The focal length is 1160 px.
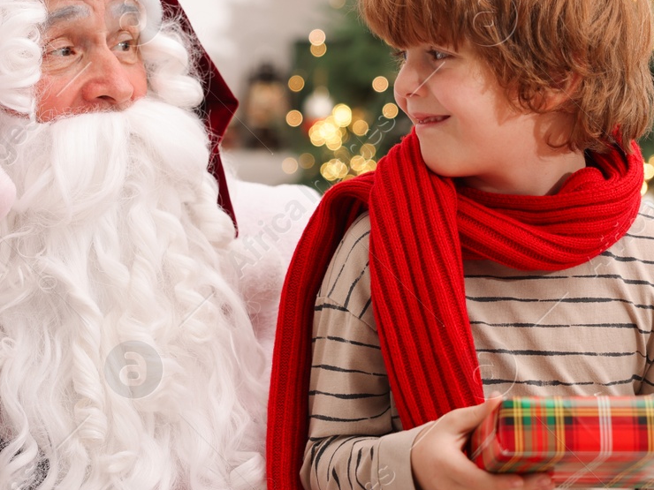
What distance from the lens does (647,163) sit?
3.11 metres

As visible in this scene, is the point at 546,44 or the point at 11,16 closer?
the point at 546,44

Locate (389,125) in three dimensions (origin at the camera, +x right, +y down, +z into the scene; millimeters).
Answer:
(175, -335, 3261)

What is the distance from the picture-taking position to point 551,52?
117 cm

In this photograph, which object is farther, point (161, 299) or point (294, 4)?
point (294, 4)

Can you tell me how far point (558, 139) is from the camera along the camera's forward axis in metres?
1.26

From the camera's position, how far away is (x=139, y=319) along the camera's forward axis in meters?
1.42

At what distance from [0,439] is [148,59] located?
0.54 metres

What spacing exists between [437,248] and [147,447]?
44 cm

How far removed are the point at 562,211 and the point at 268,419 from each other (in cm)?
41

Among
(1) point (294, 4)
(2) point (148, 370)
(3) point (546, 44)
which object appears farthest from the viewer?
(1) point (294, 4)

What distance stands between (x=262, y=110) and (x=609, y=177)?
3145 mm

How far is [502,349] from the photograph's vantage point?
48.6 inches

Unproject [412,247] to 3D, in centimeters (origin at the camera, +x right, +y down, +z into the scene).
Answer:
(9, 0, 121)

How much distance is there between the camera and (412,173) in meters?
1.26

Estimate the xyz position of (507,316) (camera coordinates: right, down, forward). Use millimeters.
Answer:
(192, 76, 1249)

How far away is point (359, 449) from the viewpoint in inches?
45.8

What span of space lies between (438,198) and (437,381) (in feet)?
0.65

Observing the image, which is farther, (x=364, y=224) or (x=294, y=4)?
(x=294, y=4)

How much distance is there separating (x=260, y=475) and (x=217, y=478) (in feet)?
0.17

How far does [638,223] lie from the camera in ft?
4.34

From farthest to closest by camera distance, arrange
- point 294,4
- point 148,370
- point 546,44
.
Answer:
point 294,4 > point 148,370 > point 546,44

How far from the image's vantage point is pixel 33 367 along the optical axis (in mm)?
1376
